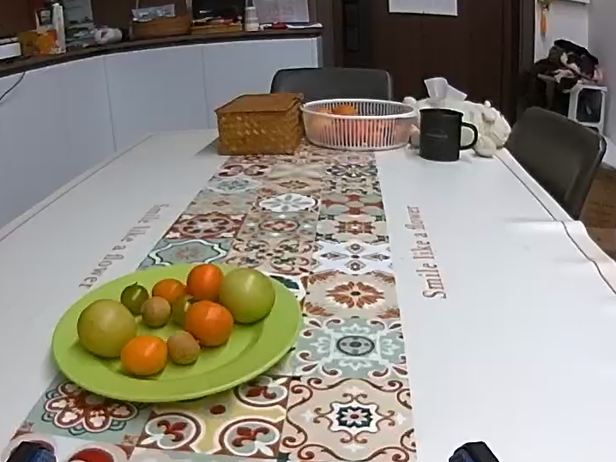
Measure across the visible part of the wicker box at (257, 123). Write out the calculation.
Actual size ≈ 17.2 cm
Opposite edges: (218, 125), (301, 122)
Apparent size = √((301 − 218)² + (125 − 122)²) = 83 px
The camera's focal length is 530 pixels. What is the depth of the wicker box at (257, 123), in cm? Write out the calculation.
Depth = focal length × actual size ÷ apparent size = 530 × 17.2 ÷ 83 = 109.8 cm
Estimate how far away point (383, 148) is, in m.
1.054
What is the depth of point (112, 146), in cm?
217.5
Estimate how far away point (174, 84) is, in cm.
206.6
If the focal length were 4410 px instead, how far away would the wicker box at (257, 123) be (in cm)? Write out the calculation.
Depth = focal length × actual size ÷ apparent size = 4410 × 17.2 ÷ 83 = 913.9 cm
